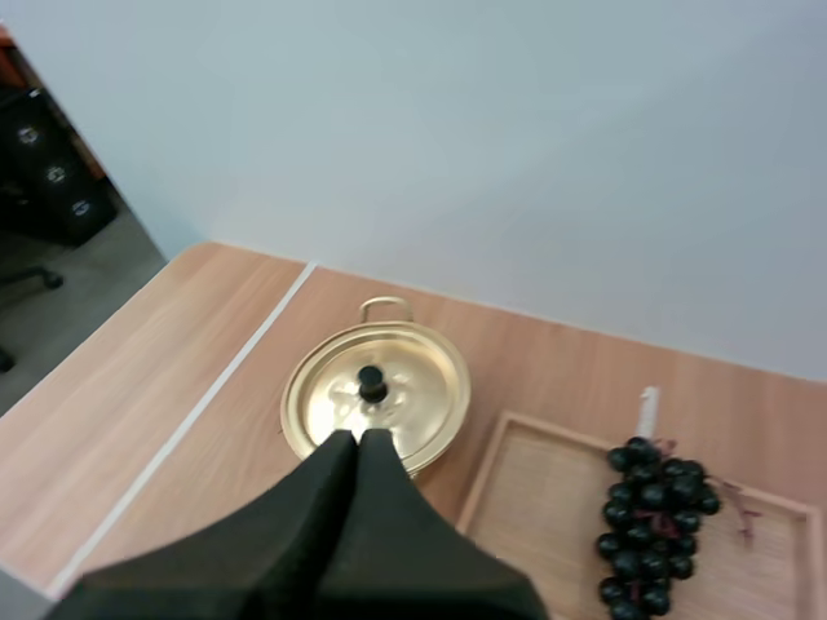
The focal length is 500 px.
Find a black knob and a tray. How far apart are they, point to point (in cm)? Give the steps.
Black knob: at (371, 380), depth ~ 43.0 cm
Tray: at (544, 478), depth ~ 44.7 cm
Difference across the image ~ 17.8 cm
Depth difference = 44.7 - 43.0 = 1.7 cm
Distance = sqrt(difference across the image**2 + depth difference**2) = sqrt(17.8**2 + 1.7**2) = 17.9 cm
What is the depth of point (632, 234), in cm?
45.4
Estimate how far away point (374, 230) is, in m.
0.595
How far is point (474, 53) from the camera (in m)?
0.390
